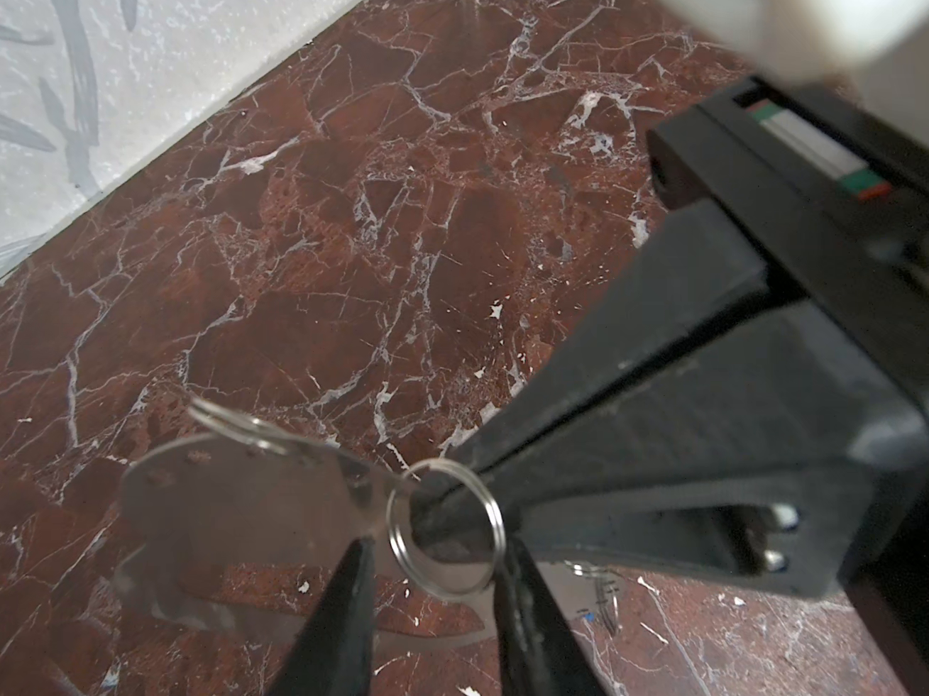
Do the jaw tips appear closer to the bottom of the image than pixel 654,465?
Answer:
yes
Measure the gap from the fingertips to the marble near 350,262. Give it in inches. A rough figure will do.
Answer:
13
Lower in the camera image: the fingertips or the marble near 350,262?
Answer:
the fingertips
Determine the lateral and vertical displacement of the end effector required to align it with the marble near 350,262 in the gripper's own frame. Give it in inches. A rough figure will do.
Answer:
3 to the left / 3 down
